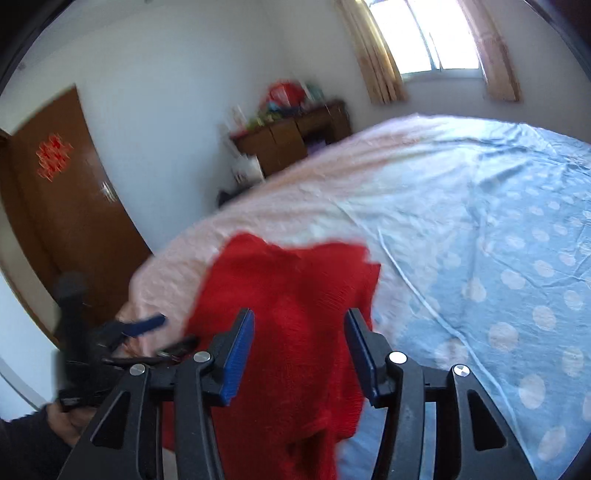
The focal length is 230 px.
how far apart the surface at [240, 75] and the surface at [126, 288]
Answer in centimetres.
The distance is about 223 centimetres.
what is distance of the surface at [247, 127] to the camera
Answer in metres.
The camera is 1.62 metres from the surface at [247, 127].
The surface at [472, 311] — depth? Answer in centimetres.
Looks like 14 centimetres.
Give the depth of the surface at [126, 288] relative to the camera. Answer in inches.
About 57 inches.
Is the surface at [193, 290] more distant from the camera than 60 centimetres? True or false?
False
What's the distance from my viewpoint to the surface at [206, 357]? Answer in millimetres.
Approximately 73 millimetres.
